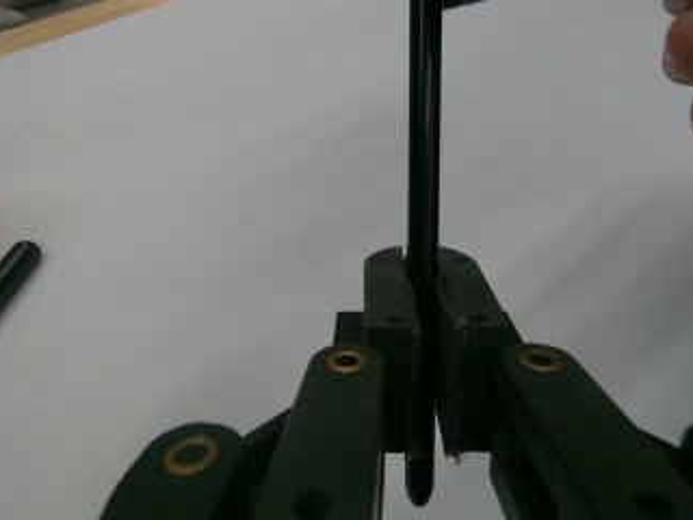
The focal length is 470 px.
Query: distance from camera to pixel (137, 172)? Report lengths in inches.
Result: 10 in or so.
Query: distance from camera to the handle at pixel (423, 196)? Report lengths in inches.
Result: 4 in or so.
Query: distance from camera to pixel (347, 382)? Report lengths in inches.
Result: 3 in or so.
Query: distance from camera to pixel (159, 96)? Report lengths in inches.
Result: 12 in or so.
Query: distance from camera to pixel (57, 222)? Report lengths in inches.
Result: 10 in or so.
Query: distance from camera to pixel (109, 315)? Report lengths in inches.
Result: 8 in or so.
